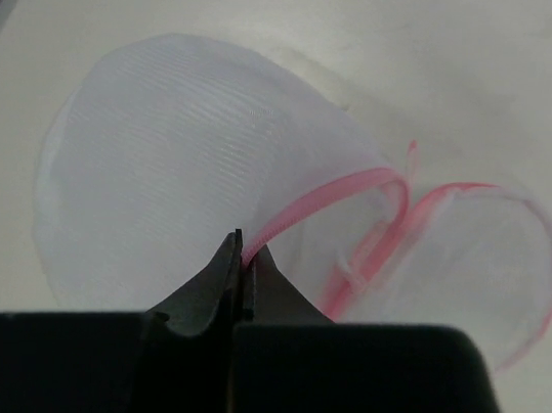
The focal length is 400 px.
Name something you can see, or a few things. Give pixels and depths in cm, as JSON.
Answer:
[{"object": "laundry bag", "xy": [173, 151], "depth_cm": 24.4}]

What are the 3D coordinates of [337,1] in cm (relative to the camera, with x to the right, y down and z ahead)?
(3.9, -13.2, 25.3)

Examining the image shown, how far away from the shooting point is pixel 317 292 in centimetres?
27.3

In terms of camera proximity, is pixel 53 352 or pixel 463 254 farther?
pixel 463 254

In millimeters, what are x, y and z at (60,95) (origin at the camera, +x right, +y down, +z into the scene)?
(-148, -76, 267)

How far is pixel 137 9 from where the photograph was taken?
0.26 meters

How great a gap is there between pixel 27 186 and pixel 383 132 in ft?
0.83

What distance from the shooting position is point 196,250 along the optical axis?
248 millimetres

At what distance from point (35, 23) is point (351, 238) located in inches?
10.17

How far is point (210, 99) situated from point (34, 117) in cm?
13.2

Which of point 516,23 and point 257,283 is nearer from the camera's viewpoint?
point 257,283

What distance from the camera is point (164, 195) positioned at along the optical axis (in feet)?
0.81

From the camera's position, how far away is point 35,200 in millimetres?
271

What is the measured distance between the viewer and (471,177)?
269mm

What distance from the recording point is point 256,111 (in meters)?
0.24

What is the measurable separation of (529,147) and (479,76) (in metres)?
0.06

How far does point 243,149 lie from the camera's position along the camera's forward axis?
0.24 meters

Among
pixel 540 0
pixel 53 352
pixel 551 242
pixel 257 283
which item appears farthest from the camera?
pixel 551 242
